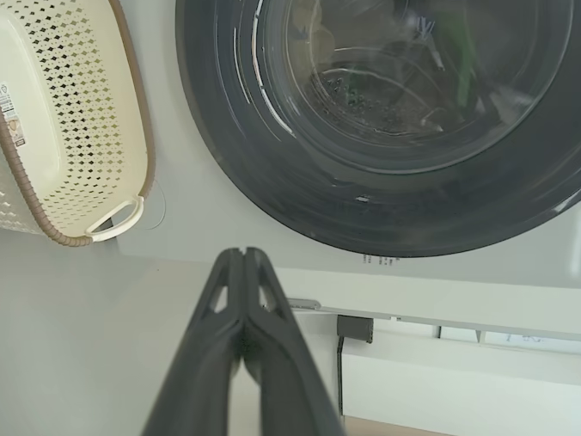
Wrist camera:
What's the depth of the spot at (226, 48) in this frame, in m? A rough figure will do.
0.48

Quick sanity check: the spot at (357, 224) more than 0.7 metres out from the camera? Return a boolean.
False

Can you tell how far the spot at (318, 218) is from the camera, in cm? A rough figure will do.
51

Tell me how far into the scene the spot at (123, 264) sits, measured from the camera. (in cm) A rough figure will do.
76

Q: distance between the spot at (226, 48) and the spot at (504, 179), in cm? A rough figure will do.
34

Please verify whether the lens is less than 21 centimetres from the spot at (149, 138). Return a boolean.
False

